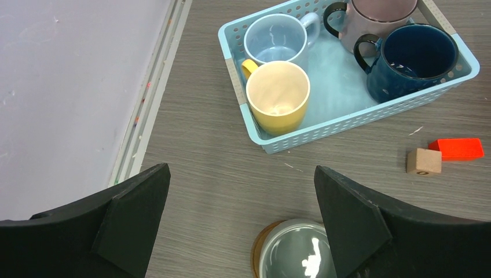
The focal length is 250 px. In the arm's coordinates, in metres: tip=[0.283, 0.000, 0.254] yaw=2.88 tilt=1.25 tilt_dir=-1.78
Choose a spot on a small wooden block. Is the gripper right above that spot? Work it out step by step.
Small wooden block: at (423, 158)
Where the gripper would land: (267, 210)
Offset right in the picture ~ 0.211 m
Offset up in the picture ~ 0.059 m
Picture right, in the arm's axes = (cos(yaw), sin(yaw)) = (cos(2.88), sin(2.88)) = (-0.966, 0.259)
Picture up, in the arm's axes = (-sin(yaw), cos(yaw)) = (-0.259, -0.966)
Move = offset right * picture right + offset up * picture up = 0.211 * (-0.966, 0.259) + 0.059 * (-0.259, -0.966) = (-0.219, -0.002) m
Target = tip + move = (0.283, 0.000) + (-0.219, -0.002) = (0.064, -0.002) m
Length of the move = sqrt((-0.219)**2 + (-0.002)**2) = 0.219 m
Lined up (within 0.02 m)? 0.219 >= 0.02, so no
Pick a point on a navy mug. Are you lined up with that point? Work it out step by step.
Navy mug: at (416, 57)
Where the gripper would land: (267, 210)
Offset right in the picture ~ 0.228 m
Offset up in the picture ~ 0.206 m
Picture right, in the arm's axes = (cos(yaw), sin(yaw)) = (cos(2.88), sin(2.88)) = (-0.966, 0.259)
Picture up, in the arm's axes = (-sin(yaw), cos(yaw)) = (-0.259, -0.966)
Move = offset right * picture right + offset up * picture up = 0.228 * (-0.966, 0.259) + 0.206 * (-0.259, -0.966) = (-0.274, -0.140) m
Target = tip + move = (0.283, 0.000) + (-0.274, -0.140) = (0.009, -0.140) m
Length of the move = sqrt((-0.274)**2 + (-0.140)**2) = 0.308 m
Lined up (within 0.02 m)? 0.308 >= 0.02, so no
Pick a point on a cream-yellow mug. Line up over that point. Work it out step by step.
Cream-yellow mug: at (278, 82)
Where the gripper would land: (267, 210)
Offset right in the picture ~ 0.027 m
Offset up in the picture ~ 0.152 m
Picture right, in the arm's axes = (cos(yaw), sin(yaw)) = (cos(2.88), sin(2.88)) = (-0.966, 0.259)
Picture up, in the arm's axes = (-sin(yaw), cos(yaw)) = (-0.259, -0.966)
Move = offset right * picture right + offset up * picture up = 0.027 * (-0.966, 0.259) + 0.152 * (-0.259, -0.966) = (-0.065, -0.140) m
Target = tip + move = (0.283, 0.000) + (-0.065, -0.140) = (0.218, -0.140) m
Length of the move = sqrt((-0.065)**2 + (-0.140)**2) = 0.154 m
Lined up before the move (within 0.02 m)? 0.154 >= 0.02, so no
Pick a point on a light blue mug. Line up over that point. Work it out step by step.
Light blue mug: at (280, 36)
Where the gripper would land: (267, 210)
Offset right in the picture ~ 0.034 m
Offset up in the picture ~ 0.257 m
Picture right, in the arm's axes = (cos(yaw), sin(yaw)) = (cos(2.88), sin(2.88)) = (-0.966, 0.259)
Picture up, in the arm's axes = (-sin(yaw), cos(yaw)) = (-0.259, -0.966)
Move = offset right * picture right + offset up * picture up = 0.034 * (-0.966, 0.259) + 0.257 * (-0.259, -0.966) = (-0.099, -0.239) m
Target = tip + move = (0.283, 0.000) + (-0.099, -0.239) = (0.184, -0.239) m
Length of the move = sqrt((-0.099)**2 + (-0.239)**2) = 0.259 m
Lined up before the move (within 0.02 m)? 0.259 >= 0.02, so no
